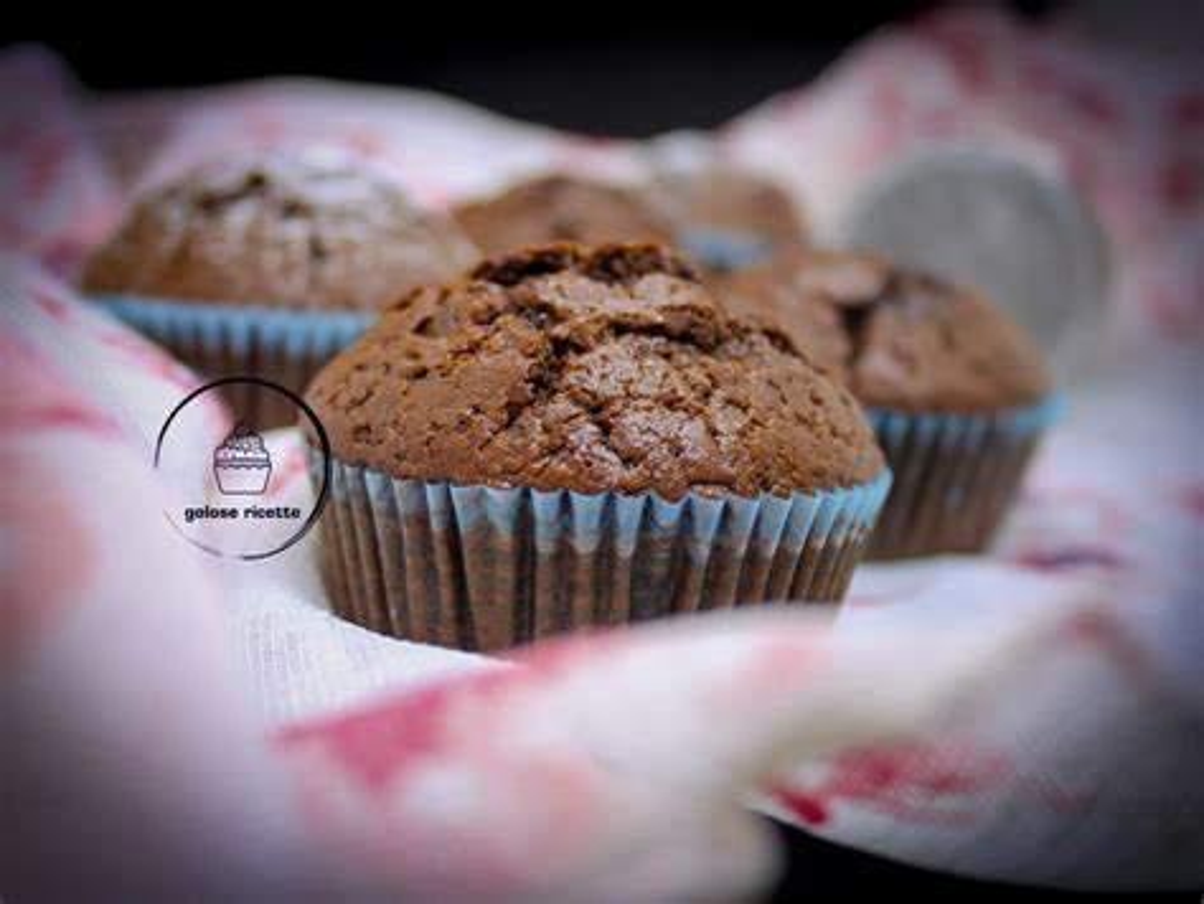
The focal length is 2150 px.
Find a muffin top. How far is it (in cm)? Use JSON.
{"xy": [588, 387], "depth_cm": 25.8}
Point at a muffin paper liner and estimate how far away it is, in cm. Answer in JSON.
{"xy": [575, 557], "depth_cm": 25.9}
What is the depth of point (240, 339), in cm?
33.3
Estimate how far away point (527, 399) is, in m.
0.258
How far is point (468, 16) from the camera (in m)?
0.312
